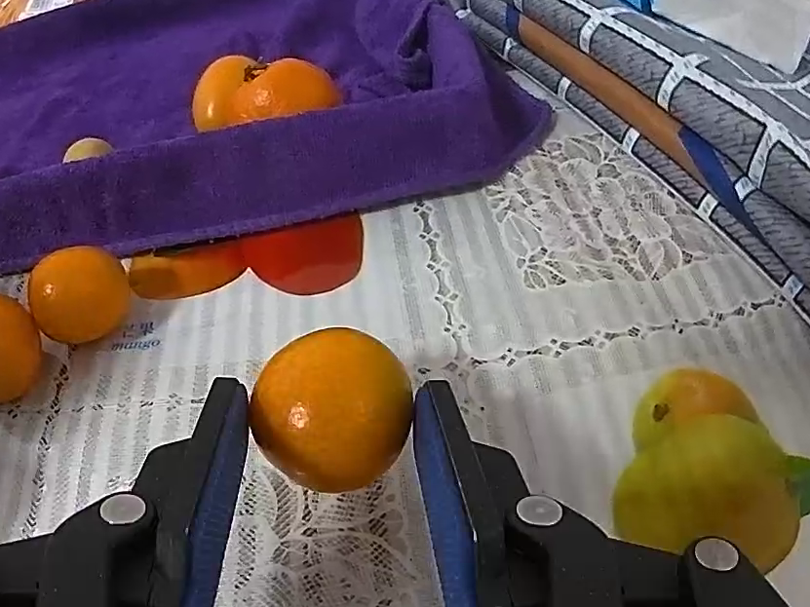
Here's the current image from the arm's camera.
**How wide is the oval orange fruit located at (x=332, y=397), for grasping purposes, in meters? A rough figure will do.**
The oval orange fruit located at (x=332, y=397) is roughly 0.03 meters across.

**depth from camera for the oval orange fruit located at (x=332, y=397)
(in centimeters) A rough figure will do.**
From the viewpoint of this photo, the oval orange fruit located at (x=332, y=397) is 11 centimeters away.

